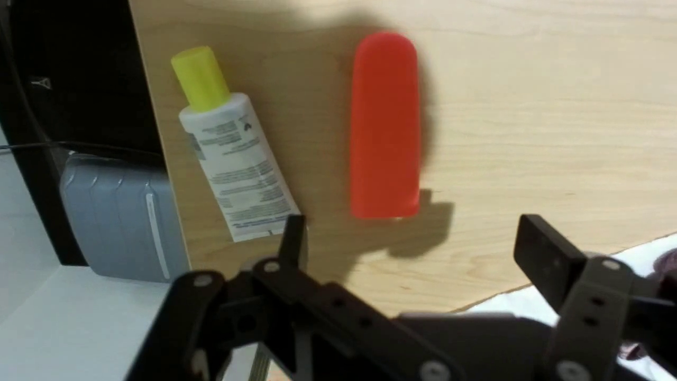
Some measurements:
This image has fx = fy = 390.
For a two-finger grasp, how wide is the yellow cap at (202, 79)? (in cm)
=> 2.1 cm.
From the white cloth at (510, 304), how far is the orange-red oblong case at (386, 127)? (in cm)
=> 18.0 cm.
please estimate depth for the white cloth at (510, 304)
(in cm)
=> 29.1 cm.
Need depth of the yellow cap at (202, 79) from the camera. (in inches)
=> 7.9 in.
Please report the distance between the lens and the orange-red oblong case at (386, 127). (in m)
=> 0.202 m.
